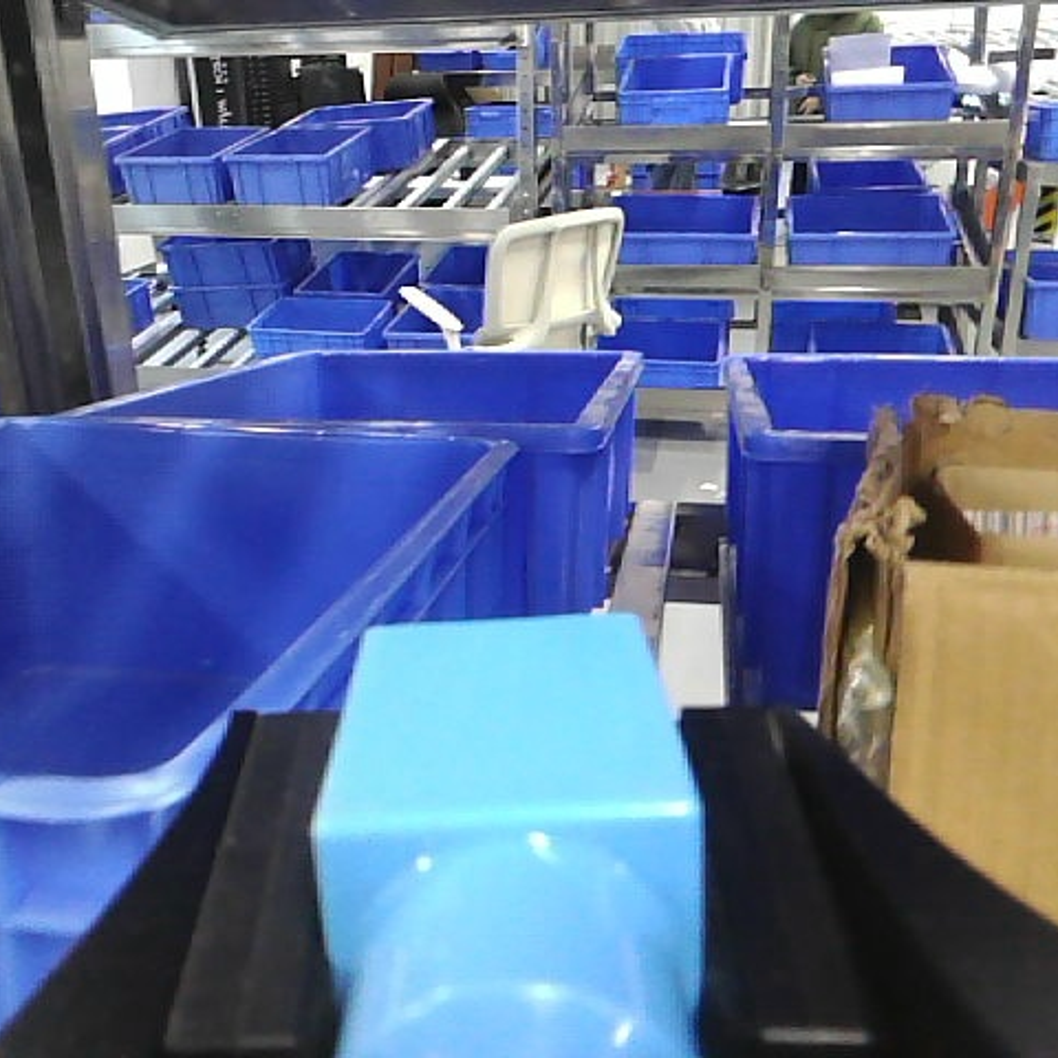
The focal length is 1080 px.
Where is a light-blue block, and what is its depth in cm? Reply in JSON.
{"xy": [505, 825], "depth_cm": 8.7}
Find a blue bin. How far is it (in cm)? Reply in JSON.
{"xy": [27, 688], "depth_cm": 64.2}
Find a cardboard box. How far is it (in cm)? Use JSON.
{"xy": [1050, 662], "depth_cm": 29.6}
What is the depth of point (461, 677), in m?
0.106
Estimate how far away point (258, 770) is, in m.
0.099
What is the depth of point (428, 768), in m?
0.092
